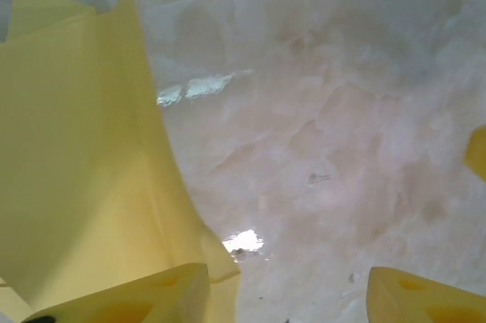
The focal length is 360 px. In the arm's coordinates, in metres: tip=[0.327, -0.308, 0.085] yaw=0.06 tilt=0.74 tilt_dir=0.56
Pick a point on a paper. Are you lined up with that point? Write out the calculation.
Paper: at (82, 166)
Spot straight below the gripper: (183, 217)
Gap right in the image ≈ -0.036 m
Gap up in the image ≈ 0.025 m
Image right, in the arm's axes = (cos(yaw), sin(yaw)) = (cos(0.06), sin(0.06)) = (0.998, 0.060)
Image up, in the arm's axes = (-sin(yaw), cos(yaw)) = (-0.060, 0.998)
Move = gap right × image right + gap up × image up = -0.036 × (0.998, 0.060) + 0.025 × (-0.060, 0.998) = (-0.037, 0.023) m
New position = tip + move = (0.327, -0.308) + (-0.037, 0.023) = (0.290, -0.285) m
Distance to move = √((-0.037)² + 0.023²) = 0.044 m
Lined up (within 0.02 m)? 0.044 ≥ 0.02, so no
